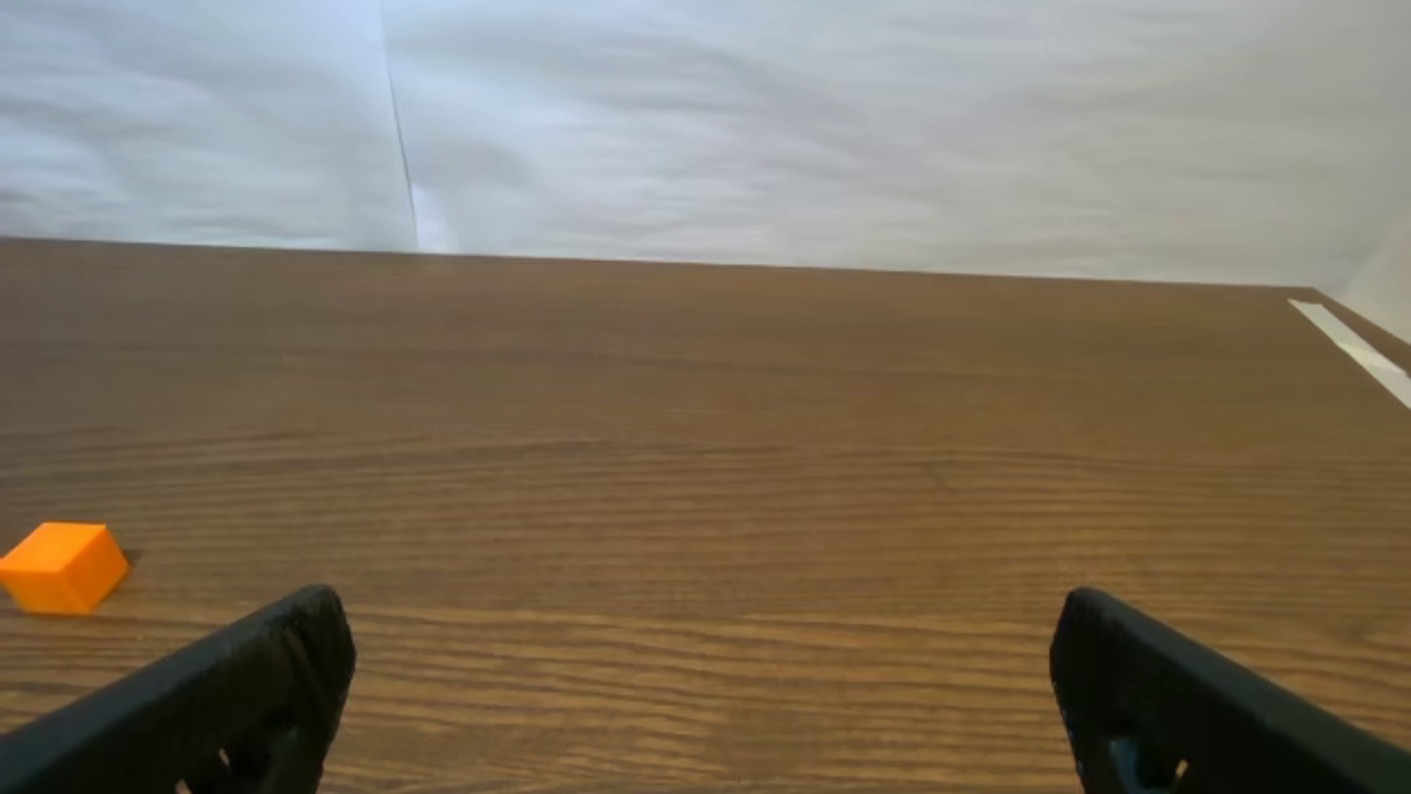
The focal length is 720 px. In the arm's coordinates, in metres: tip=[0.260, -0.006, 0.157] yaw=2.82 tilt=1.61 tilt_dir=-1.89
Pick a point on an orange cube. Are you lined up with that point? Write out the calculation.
Orange cube: at (60, 565)
Going straight down, the gripper lands: below the picture
Error right in the picture ≈ -0.259 m
Error up in the picture ≈ 0.121 m
Picture right, in the arm's axes = (cos(yaw), sin(yaw)) = (cos(2.82), sin(2.82)) = (-0.949, 0.316)
Picture up, in the arm's axes = (-sin(yaw), cos(yaw)) = (-0.316, -0.949)
Move = error right · picture right + error up · picture up = -0.259 · (-0.949, 0.316) + 0.121 · (-0.316, -0.949) = (0.208, -0.197) m
New position = tip + move = (0.260, -0.006) + (0.208, -0.197) = (0.468, -0.203) m
Length of the move = √(0.208² + (-0.197)²) = 0.286 m
Lined up (within 0.02 m)? 0.286 ≥ 0.02, so no
